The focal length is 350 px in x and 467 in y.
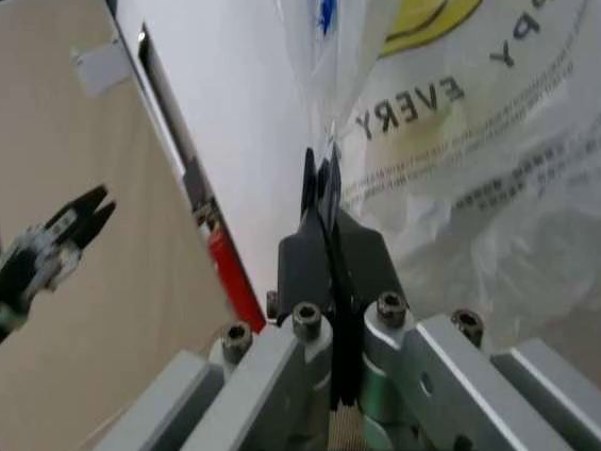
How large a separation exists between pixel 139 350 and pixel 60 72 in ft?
4.349

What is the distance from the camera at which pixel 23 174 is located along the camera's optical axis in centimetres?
182.1

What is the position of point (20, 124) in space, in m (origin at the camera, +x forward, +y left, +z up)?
(1.831, 1.563, 0.420)

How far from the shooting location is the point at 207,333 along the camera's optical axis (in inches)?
88.69

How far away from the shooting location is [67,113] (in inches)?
77.18

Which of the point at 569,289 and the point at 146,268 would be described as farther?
the point at 146,268

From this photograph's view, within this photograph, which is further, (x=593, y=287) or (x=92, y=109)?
(x=92, y=109)

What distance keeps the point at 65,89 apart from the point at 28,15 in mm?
357

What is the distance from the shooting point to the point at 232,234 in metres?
1.031

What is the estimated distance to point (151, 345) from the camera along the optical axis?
6.841 feet

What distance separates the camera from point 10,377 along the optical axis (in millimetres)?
1710

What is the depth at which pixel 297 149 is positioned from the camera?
2.179 feet

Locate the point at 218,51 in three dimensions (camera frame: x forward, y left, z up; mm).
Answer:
(758, 184, 292)

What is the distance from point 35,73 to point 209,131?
1660 millimetres

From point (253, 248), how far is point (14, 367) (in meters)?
1.645

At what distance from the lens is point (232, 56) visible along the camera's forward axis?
2.373 feet

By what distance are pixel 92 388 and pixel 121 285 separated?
1.493ft

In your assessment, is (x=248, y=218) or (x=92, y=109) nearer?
(x=248, y=218)

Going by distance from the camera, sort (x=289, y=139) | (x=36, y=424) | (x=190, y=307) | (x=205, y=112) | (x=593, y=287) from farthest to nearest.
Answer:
1. (x=190, y=307)
2. (x=36, y=424)
3. (x=205, y=112)
4. (x=289, y=139)
5. (x=593, y=287)

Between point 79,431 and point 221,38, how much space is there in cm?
191.5

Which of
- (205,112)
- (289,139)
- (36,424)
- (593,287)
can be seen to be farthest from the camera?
(36,424)

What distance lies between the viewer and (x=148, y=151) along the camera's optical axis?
218.6cm

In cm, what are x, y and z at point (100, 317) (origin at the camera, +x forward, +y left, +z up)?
(195.5, 116.9, -40.2)
